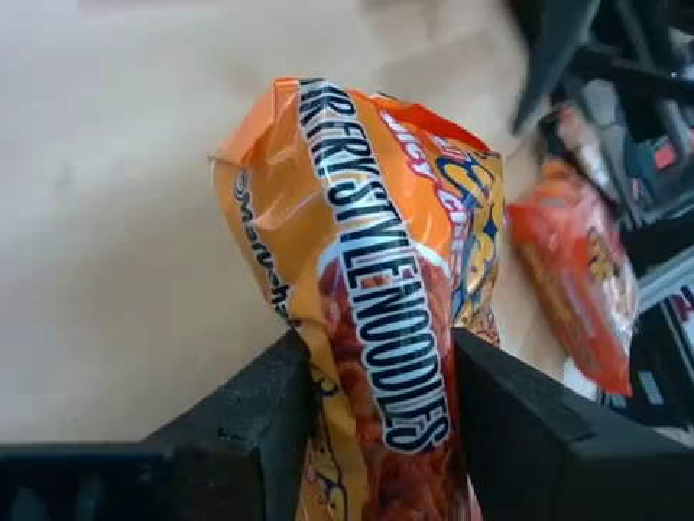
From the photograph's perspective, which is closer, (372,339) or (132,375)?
(372,339)

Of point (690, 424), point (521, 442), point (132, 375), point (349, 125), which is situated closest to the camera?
point (521, 442)

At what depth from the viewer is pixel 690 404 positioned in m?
0.55

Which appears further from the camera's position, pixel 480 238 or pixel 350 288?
pixel 480 238

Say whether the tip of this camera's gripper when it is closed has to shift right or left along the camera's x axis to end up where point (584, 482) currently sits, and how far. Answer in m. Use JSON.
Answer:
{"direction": "right", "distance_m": 0.020}

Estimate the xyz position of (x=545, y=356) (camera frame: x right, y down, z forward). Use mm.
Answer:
(127, 61, 300)

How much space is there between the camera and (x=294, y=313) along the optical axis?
89 mm

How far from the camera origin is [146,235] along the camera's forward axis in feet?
0.41

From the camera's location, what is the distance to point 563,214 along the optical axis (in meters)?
0.30

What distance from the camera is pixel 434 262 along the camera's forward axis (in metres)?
0.09

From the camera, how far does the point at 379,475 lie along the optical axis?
0.274ft

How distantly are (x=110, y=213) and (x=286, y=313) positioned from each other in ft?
0.20

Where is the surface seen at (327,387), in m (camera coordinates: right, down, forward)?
(-0.004, 0.023, 0.086)

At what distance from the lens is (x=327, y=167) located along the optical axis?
3.32 inches

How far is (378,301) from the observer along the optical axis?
0.08 meters

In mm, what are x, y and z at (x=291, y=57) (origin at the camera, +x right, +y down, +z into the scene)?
(-23, -83, 191)

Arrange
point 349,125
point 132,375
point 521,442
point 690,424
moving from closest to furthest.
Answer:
point 521,442 < point 349,125 < point 132,375 < point 690,424

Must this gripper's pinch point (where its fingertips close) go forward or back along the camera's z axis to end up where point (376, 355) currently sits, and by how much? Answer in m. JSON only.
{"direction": "back", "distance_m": 0.028}

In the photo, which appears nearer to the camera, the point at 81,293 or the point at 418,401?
the point at 418,401

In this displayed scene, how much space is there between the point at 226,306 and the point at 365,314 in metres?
0.07

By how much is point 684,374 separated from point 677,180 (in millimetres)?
499

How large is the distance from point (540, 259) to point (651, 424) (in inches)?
16.46

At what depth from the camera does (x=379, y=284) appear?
0.08 m

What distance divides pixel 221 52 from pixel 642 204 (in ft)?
1.68

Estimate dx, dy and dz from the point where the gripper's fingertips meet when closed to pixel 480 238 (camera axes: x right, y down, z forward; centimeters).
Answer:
(2.3, -2.5, 0.0)

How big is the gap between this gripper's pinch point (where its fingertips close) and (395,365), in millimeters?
28

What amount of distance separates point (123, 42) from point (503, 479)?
148 millimetres
